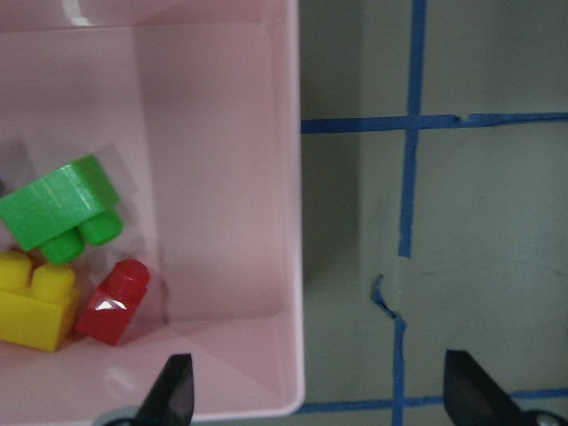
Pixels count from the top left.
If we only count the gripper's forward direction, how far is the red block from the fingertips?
Around 13.1cm to go.
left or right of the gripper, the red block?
I'd say left.
